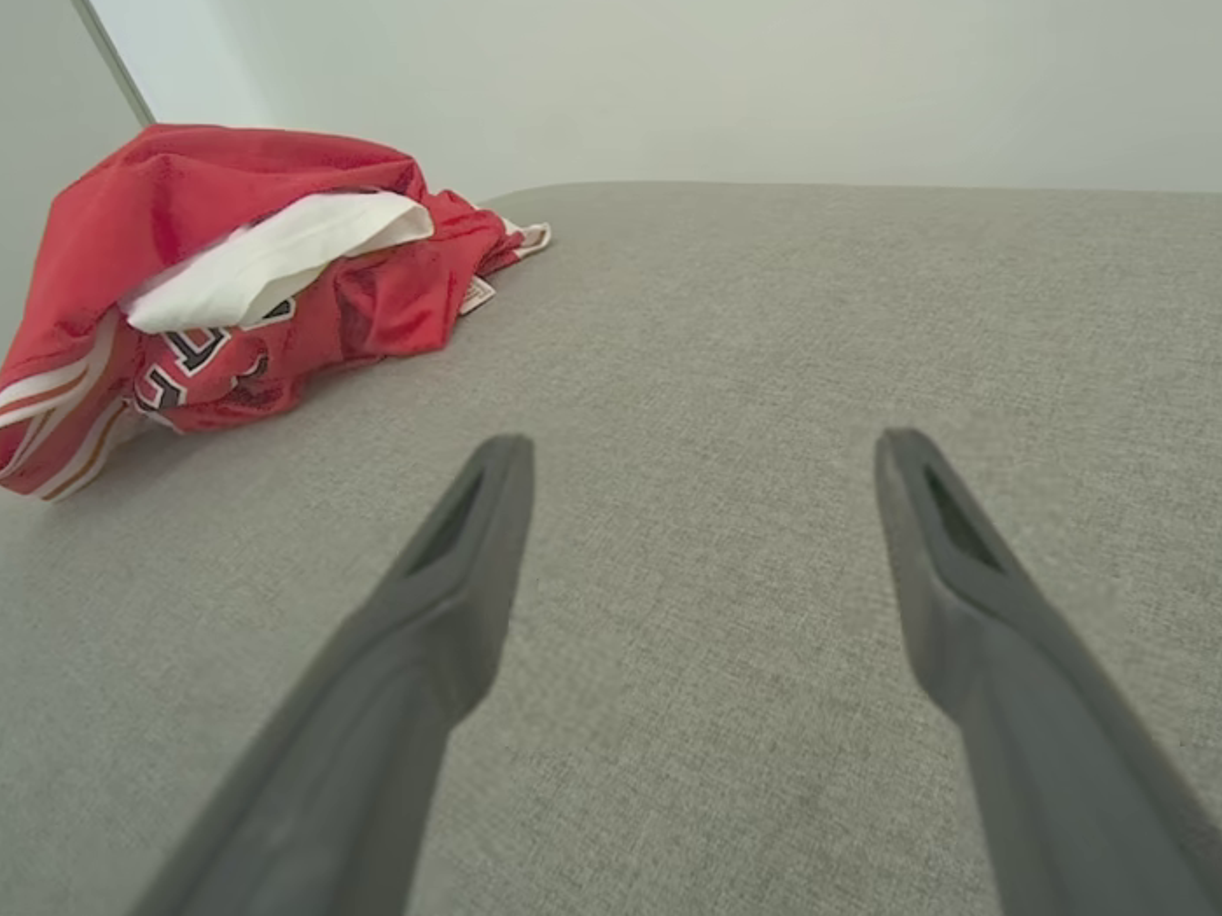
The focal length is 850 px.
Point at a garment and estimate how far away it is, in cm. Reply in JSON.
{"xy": [228, 280], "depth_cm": 34.0}
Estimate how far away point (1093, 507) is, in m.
0.23
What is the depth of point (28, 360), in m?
0.32
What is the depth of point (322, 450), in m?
0.35
